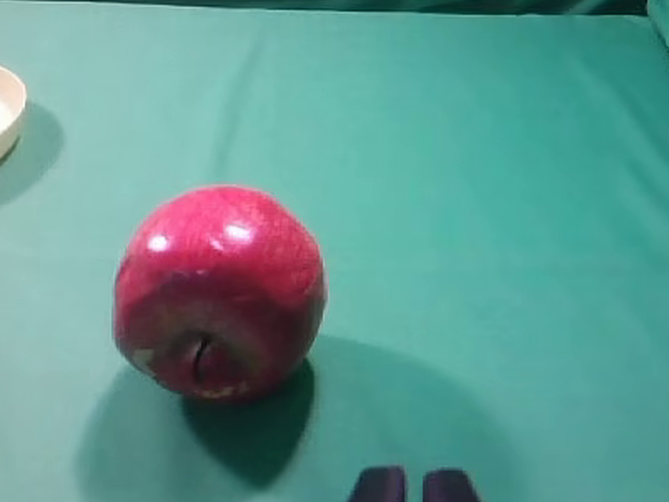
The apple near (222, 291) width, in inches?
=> 2.8 inches
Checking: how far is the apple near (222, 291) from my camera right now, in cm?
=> 27.4 centimetres
